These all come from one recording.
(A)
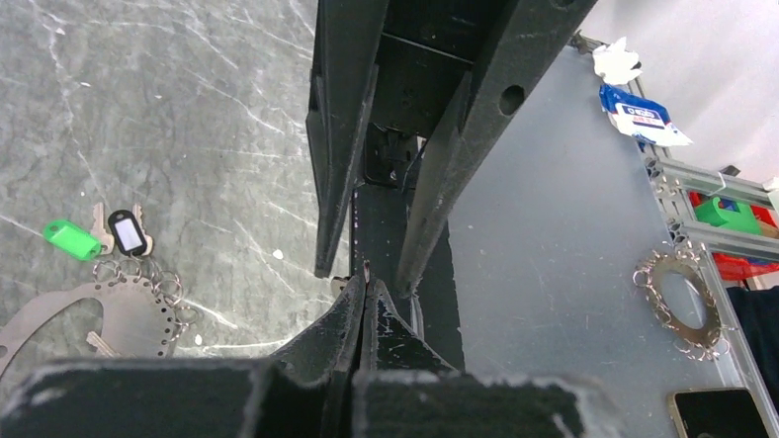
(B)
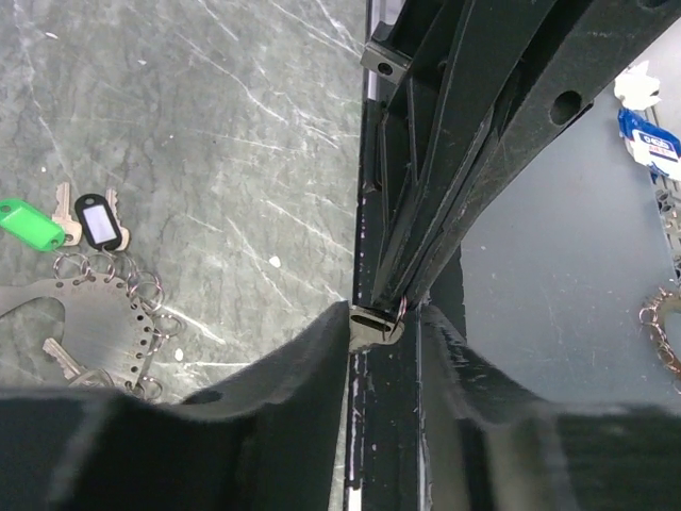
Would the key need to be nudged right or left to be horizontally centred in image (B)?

right

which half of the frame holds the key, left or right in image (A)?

left

